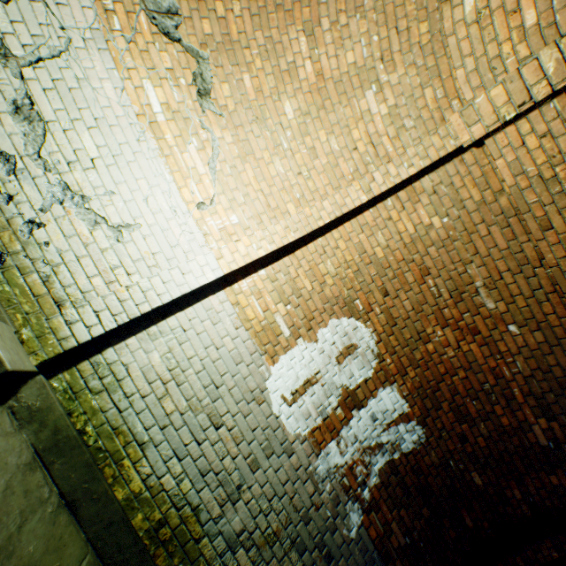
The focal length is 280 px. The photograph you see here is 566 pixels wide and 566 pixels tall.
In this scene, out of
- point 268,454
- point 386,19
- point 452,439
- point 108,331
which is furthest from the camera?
point 452,439

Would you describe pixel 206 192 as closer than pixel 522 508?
Yes

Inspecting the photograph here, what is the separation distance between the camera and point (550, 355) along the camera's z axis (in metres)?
3.28

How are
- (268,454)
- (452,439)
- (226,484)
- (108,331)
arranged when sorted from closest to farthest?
(108,331) < (226,484) < (268,454) < (452,439)

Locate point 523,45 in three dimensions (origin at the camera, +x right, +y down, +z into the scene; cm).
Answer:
(208, -205, 245)

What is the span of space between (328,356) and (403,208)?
6.70 feet

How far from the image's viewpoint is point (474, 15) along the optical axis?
8.46ft

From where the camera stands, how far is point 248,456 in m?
2.70

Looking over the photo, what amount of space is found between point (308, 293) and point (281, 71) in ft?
8.64

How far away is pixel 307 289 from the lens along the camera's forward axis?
3.46 metres

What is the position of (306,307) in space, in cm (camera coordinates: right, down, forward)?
(28, 29, 342)

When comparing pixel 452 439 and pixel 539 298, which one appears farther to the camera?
pixel 452 439

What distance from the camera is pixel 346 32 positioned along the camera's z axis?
3.17 meters

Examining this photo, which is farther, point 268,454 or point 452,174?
point 452,174

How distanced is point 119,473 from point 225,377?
106cm

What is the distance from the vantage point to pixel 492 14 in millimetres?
2498

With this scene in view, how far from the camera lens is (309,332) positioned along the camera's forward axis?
3.36 meters

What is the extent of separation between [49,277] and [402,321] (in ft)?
12.2

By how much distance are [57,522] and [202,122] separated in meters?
3.57

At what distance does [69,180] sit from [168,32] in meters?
1.86

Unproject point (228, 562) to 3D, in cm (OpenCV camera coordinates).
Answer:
(-46, 237, 240)

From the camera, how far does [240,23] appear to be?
3.13 metres

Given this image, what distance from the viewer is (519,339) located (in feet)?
11.1
